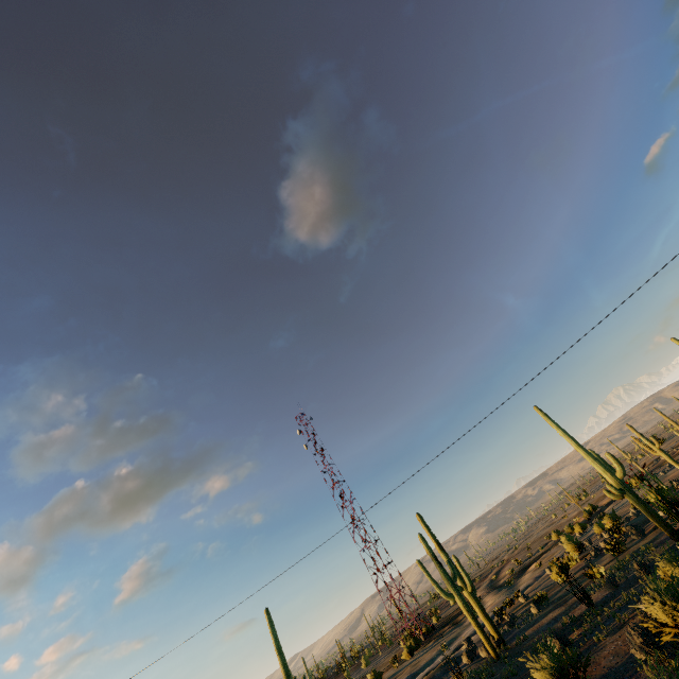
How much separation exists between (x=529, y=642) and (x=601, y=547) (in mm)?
18736

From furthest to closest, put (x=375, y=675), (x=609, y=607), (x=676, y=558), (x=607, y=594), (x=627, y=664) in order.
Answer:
(x=375, y=675), (x=607, y=594), (x=609, y=607), (x=676, y=558), (x=627, y=664)

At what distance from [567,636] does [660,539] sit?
11.6m

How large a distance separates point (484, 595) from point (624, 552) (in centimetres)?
5360

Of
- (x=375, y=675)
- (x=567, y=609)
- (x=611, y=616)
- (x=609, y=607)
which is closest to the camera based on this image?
(x=611, y=616)

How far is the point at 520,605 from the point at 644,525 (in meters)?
14.1

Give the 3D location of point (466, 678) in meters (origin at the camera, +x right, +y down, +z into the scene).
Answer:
(8.48, 22.67, 22.70)

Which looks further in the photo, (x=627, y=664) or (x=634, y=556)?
(x=634, y=556)

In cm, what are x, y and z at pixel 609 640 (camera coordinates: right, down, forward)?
(1188, 1323, 1494)

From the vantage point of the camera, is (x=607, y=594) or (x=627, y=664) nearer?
(x=627, y=664)

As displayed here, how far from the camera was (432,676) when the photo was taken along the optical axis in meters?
28.7

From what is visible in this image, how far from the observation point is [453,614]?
2827 inches

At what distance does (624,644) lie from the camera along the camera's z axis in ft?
45.0

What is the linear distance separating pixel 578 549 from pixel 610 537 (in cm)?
554

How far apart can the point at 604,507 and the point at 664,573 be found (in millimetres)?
77656

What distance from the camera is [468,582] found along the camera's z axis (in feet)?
84.9

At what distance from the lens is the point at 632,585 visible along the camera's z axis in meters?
19.2

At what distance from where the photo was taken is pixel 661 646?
1123 centimetres

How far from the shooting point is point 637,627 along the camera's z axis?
11.7 m

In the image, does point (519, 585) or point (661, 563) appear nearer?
point (661, 563)

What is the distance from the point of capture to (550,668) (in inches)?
480

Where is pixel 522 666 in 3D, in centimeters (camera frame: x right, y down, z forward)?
(1003, 1794, 1861)

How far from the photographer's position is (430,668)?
35.1 meters
